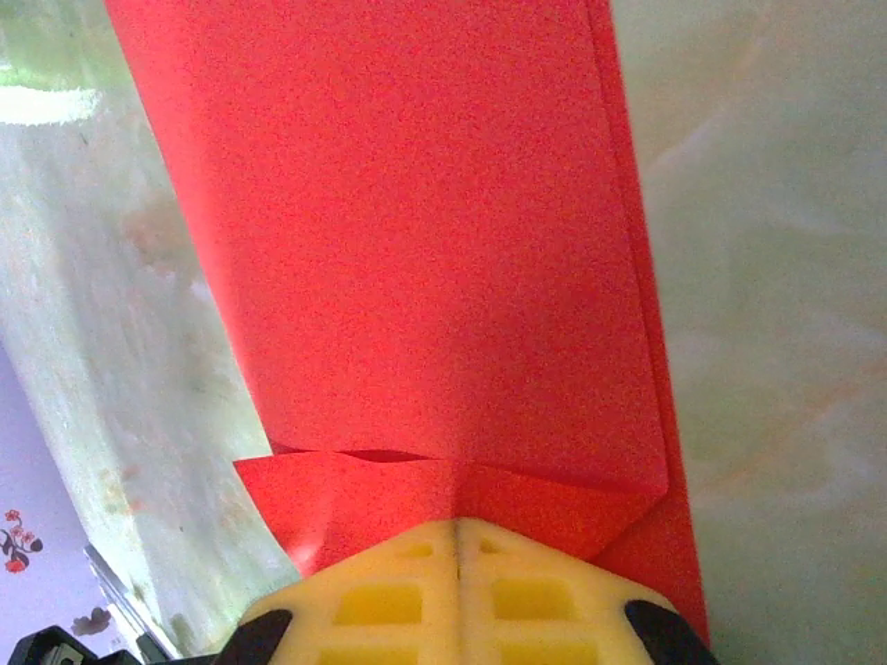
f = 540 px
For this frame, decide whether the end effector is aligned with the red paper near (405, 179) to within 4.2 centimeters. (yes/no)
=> no
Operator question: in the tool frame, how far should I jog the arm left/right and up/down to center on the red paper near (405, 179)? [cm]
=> 0.8 to the left / 6.0 up
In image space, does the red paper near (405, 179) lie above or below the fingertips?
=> above
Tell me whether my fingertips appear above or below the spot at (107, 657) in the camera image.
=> above
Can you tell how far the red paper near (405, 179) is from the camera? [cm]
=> 7.6
